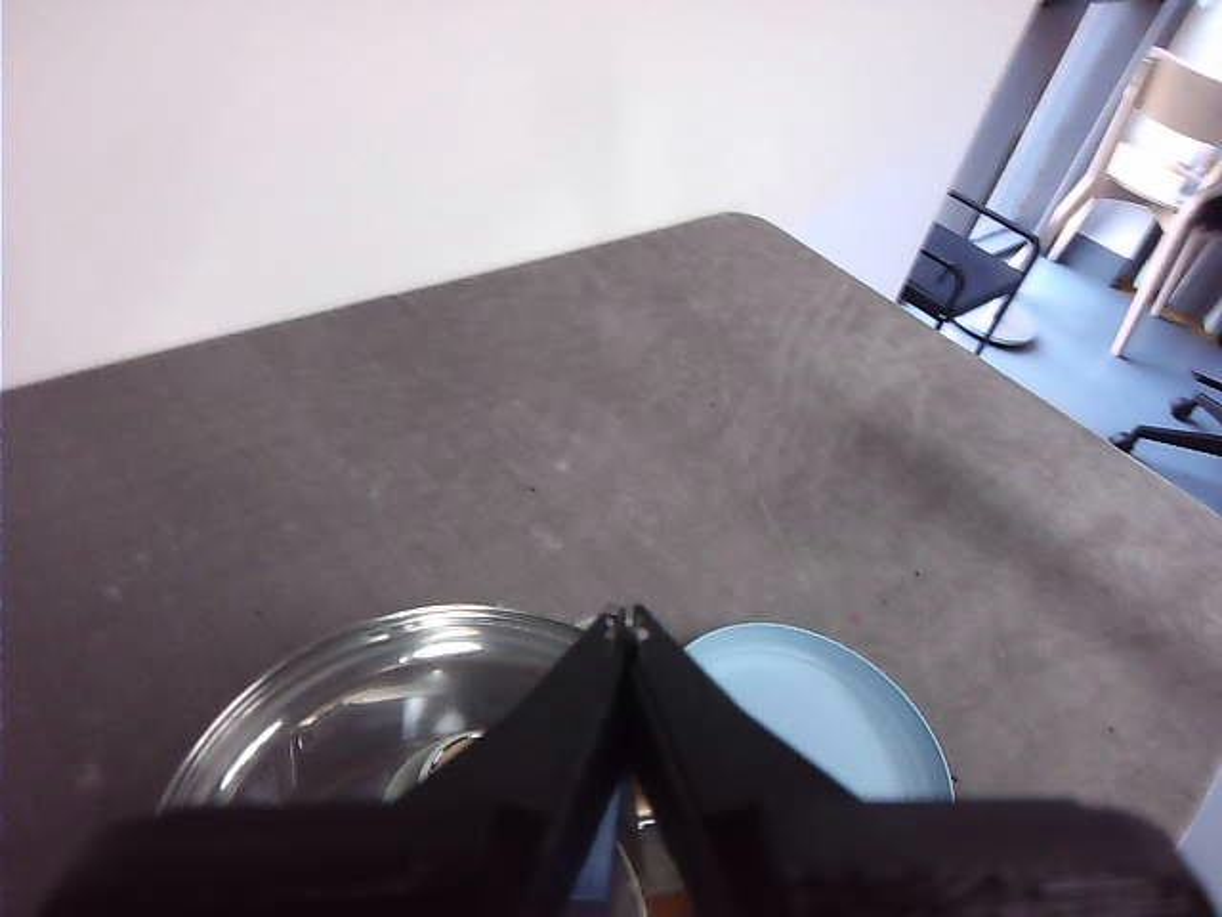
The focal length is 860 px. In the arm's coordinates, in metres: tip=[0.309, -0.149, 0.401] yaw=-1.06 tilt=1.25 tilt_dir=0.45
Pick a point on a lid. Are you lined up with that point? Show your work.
Lid: at (361, 705)
Where the gripper would land, going straight down: below the image
Gap right in the image ≈ -0.079 m
Gap up in the image ≈ 0.158 m
Image right, in the arm's axes = (cos(yaw), sin(yaw)) = (cos(-1.06), sin(-1.06)) = (0.489, -0.872)
Image up, in the arm's axes = (-sin(yaw), cos(yaw)) = (0.872, 0.489)
Move = gap right × image right + gap up × image up = -0.079 × (0.489, -0.872) + 0.158 × (0.872, 0.489) = (0.099, 0.146) m
Goal = tip + move = (0.309, -0.149) + (0.099, 0.146) = (0.408, -0.003) m
Distance to move = √(0.099² + 0.146²) = 0.176 m
Lined up (within 0.02 m)? 0.176 ≥ 0.02, so no
